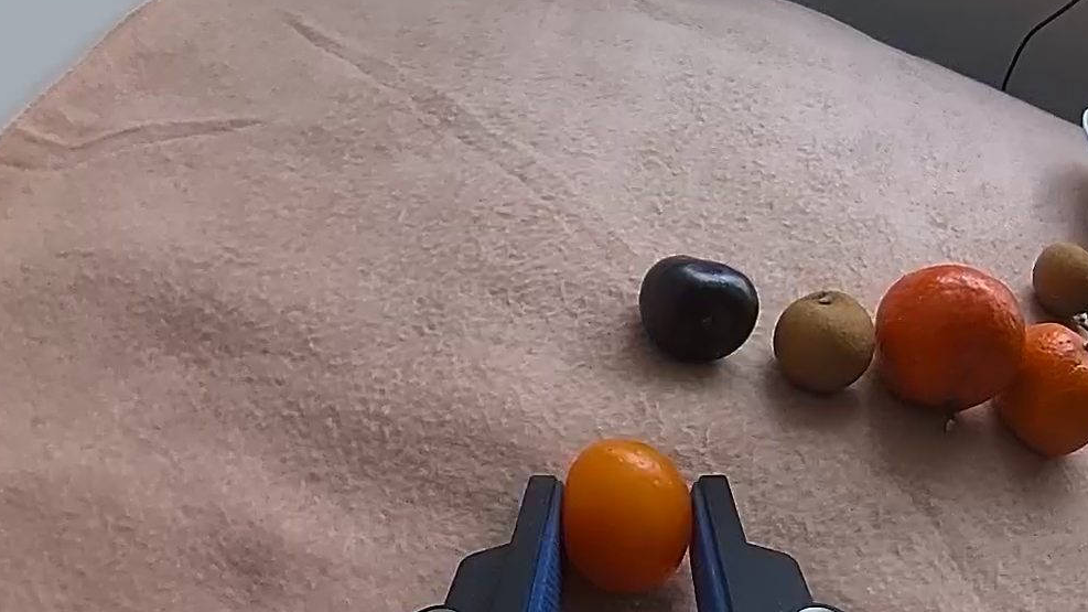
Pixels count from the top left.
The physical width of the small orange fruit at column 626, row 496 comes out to 2.2 centimetres.
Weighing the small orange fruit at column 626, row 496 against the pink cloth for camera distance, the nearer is the small orange fruit.
